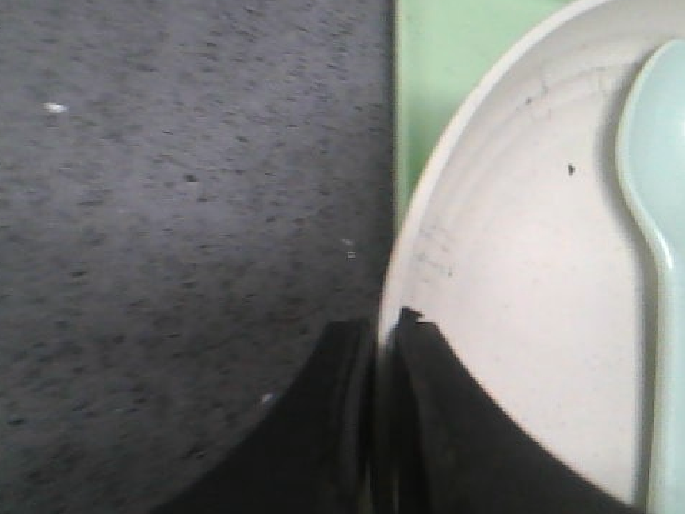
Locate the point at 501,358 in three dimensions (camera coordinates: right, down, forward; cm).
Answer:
(3.6, 2.3, 16.2)

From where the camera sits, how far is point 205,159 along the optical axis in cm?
25.0

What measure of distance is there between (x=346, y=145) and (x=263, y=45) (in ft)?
0.169

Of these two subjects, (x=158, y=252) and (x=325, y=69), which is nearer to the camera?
(x=158, y=252)

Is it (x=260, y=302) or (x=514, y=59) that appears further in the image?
(x=260, y=302)

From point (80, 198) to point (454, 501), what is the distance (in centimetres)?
19.0

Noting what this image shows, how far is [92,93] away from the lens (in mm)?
242

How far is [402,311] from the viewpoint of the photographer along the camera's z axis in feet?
0.408

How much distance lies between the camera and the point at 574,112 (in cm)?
17.6

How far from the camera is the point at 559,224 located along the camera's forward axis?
0.575 ft

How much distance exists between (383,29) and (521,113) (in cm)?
15.1

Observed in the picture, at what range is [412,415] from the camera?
94 millimetres

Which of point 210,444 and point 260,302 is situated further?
point 260,302

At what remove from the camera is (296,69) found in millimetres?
276

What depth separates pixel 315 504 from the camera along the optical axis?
0.068m

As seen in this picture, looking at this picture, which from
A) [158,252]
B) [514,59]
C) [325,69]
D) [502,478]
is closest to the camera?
[502,478]

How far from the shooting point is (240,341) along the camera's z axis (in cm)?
23.3

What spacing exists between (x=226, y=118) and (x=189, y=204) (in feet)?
0.124

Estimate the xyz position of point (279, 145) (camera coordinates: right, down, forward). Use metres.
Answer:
(-0.024, -0.042, 0.263)

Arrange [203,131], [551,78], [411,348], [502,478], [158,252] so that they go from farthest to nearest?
1. [203,131]
2. [158,252]
3. [551,78]
4. [411,348]
5. [502,478]

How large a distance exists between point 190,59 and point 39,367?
120mm

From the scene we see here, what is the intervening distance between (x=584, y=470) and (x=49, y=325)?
0.153 metres

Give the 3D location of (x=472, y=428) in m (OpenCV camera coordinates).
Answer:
(0.015, 0.020, 0.084)
